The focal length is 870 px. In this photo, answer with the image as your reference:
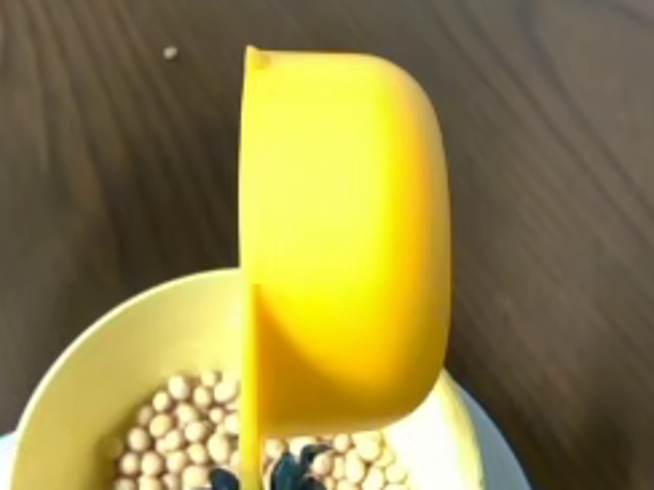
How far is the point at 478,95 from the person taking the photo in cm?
40.0

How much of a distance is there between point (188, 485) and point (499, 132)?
0.708 ft

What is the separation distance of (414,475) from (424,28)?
24.5 cm

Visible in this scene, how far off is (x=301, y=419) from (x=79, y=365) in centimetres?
14.7

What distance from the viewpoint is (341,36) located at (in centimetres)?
42.3

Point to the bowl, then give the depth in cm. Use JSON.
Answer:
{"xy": [65, 437], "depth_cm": 23.6}

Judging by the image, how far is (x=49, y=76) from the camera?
0.411 metres

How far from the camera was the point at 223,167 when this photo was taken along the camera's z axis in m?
0.377

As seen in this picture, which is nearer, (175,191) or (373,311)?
(373,311)

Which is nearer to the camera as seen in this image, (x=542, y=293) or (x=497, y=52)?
(x=542, y=293)

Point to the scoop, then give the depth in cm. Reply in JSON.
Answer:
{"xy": [341, 253], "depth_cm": 10.4}

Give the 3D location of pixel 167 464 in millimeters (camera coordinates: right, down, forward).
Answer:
(-47, 64, 249)

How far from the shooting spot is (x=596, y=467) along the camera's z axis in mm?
301

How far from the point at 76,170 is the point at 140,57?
0.240 ft

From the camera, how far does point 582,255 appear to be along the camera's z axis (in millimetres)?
350

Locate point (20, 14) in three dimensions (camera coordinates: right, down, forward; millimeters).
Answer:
(-160, -120, 437)

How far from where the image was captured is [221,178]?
373mm

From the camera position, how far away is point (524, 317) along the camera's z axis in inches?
13.18

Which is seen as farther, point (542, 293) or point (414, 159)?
point (542, 293)
